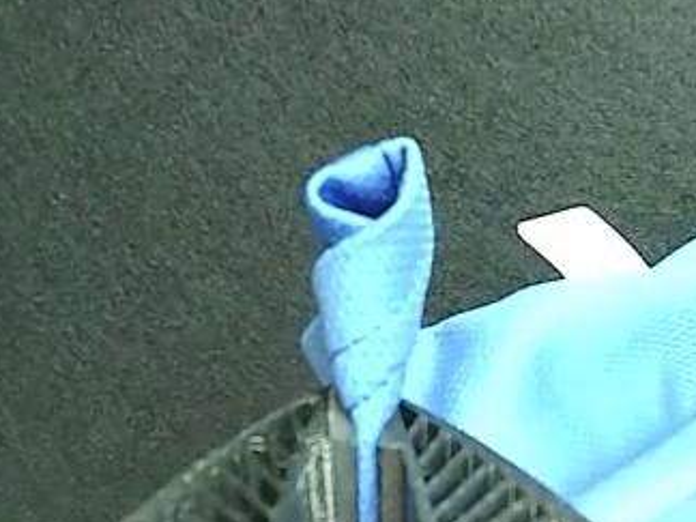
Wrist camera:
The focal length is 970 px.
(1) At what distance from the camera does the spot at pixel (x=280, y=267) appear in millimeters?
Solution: 234
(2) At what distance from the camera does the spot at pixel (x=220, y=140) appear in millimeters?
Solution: 231
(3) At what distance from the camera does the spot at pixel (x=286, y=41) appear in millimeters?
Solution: 222
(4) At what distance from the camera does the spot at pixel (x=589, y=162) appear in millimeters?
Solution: 213
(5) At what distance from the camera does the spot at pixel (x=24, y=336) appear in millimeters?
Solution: 254
